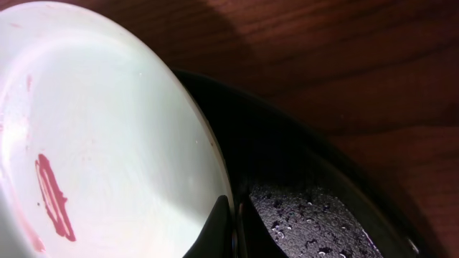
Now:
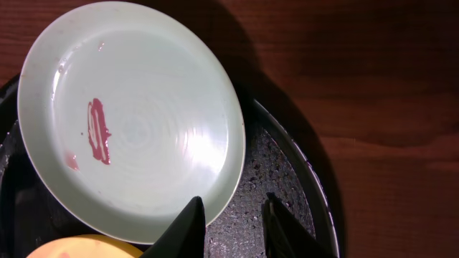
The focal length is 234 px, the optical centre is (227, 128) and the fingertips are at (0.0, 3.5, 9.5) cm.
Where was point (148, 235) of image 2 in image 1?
out of view
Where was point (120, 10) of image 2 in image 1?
[40, 17]
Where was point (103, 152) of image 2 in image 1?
[65, 224]
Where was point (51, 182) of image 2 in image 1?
out of view
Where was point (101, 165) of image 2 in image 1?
[67, 242]
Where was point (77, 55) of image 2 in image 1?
[10, 102]
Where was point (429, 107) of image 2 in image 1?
out of view
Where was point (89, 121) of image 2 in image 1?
[41, 186]
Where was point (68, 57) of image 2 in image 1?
[1, 108]
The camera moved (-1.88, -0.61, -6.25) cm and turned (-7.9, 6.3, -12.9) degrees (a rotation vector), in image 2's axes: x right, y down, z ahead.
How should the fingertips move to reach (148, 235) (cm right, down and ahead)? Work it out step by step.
Match in image 1: out of view, so can't triangulate
Depth by eye ~ 18.6 cm
Right of the camera ~ -6.4 cm
Down from the camera ~ 8.6 cm
Offset = (right, down, depth) - fingertips = (-6.4, 8.6, 18.6) - (0.0, 3.5, 9.5) = (-6.4, 5.1, 9.1) cm
Between the fingers? no
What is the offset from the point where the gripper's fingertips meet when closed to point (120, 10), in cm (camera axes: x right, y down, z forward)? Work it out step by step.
Match in image 1: (40, 17)
Lens distortion: small
Without the rotation = (40, 17) rotated by (7.9, -6.3, 12.9) degrees = (12, -92)
Parallax in x = 12 - 120 = -108 px
Pixels from centre = 12 - 227 = -215 px
Depth = (focal length * move right - pixels from centre * move ahead) / parallax = (234 * (-1.88) - (-215) * (-6.25)) / (-108) = (-439.92 - 1343.75) / (-108) = -1783.67 / (-108) = 16.5 cm
Right of the camera ~ -7.7 cm
Down from the camera ~ -8.4 cm
Offset = (right, down, depth) - fingertips = (-7.7, -8.4, 16.5) - (0.0, 3.5, 9.5) = (-7.7, -11.9, 7.0) cm
Between the fingers? no
